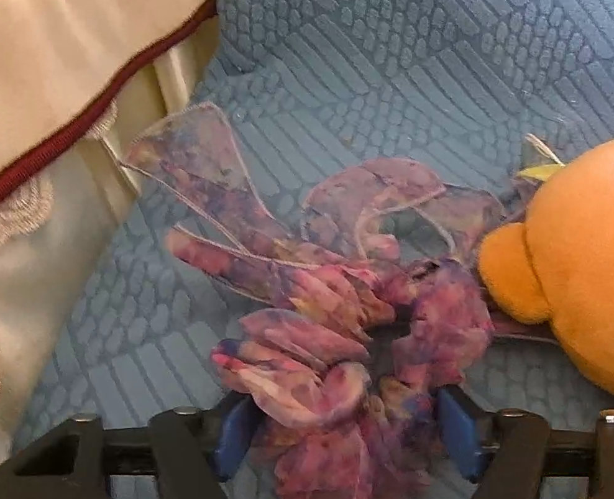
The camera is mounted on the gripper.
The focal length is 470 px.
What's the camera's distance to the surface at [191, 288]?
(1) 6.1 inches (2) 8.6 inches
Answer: (2) 8.6 inches
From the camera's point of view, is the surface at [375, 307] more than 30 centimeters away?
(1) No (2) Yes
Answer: (1) No
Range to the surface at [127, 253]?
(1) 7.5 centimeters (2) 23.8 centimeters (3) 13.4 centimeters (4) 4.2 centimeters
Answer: (2) 23.8 centimeters
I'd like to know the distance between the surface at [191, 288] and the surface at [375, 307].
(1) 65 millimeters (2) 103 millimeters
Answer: (2) 103 millimeters
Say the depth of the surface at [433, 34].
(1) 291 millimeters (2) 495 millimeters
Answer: (1) 291 millimeters
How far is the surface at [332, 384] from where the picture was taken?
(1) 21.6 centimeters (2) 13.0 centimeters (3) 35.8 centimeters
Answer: (2) 13.0 centimeters
